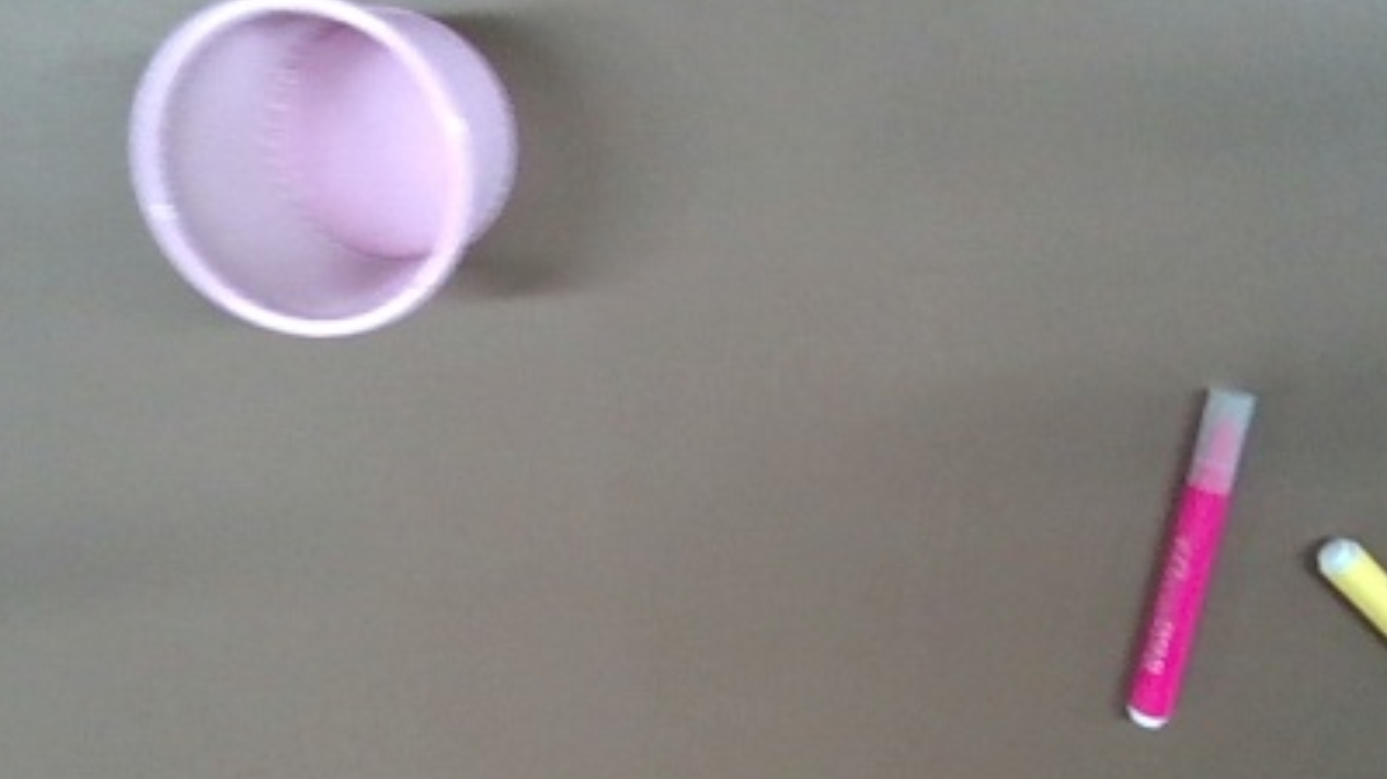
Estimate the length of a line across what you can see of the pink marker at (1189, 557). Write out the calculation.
Physical size: about 13.0 cm
Edge pixels: (1146, 724), (1233, 391)
Size in the image = sqrt((1233 - 1146)^2 + (724 - 391)^2) = 344 px
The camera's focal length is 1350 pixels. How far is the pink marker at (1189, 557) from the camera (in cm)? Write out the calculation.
Distance from the camera = focal length * physical size / size in the image = 1350 * 13.0 / 344 = 51.0 cm
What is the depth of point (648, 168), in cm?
45.2
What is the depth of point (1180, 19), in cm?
43.1
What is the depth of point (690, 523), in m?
0.501
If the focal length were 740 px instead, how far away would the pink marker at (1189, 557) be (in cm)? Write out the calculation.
Distance from the camera = focal length * physical size / size in the image = 740 * 13.0 / 344 = 28.0 cm
